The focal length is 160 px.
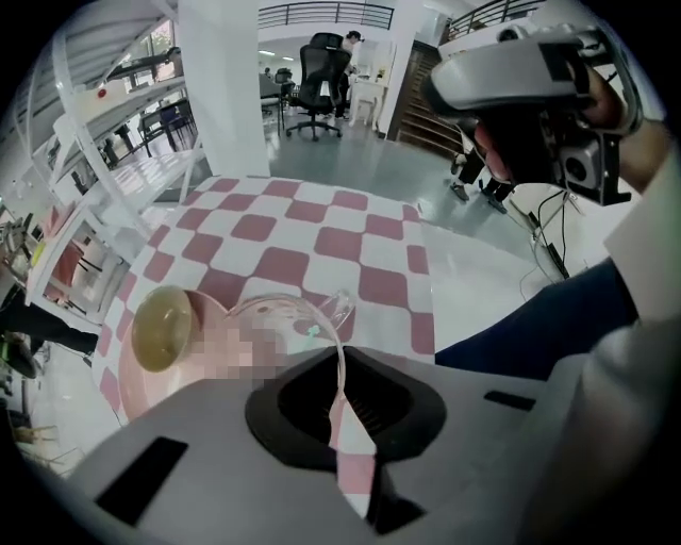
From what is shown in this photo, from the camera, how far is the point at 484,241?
1.15 metres

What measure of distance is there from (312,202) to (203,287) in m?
0.28

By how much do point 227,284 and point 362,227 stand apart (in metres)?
0.28

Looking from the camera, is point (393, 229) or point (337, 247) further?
point (393, 229)

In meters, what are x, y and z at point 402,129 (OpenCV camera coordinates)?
(0.975, -2.117, 1.842)

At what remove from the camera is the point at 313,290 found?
9.63 inches

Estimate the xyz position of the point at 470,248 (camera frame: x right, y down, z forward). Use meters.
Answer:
(1.046, -0.173, 1.043)

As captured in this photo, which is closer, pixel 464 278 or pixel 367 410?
pixel 367 410

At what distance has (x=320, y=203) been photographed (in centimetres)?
35.2

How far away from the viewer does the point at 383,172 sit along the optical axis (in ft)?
4.58

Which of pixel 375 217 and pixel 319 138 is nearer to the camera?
pixel 375 217

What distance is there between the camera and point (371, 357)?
9.0cm

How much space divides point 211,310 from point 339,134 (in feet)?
7.60

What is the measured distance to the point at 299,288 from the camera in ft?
0.80

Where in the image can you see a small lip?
[332,310]

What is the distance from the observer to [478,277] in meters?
0.92

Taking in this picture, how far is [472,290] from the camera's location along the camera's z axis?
867 millimetres

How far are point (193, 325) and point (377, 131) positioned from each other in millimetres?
2984
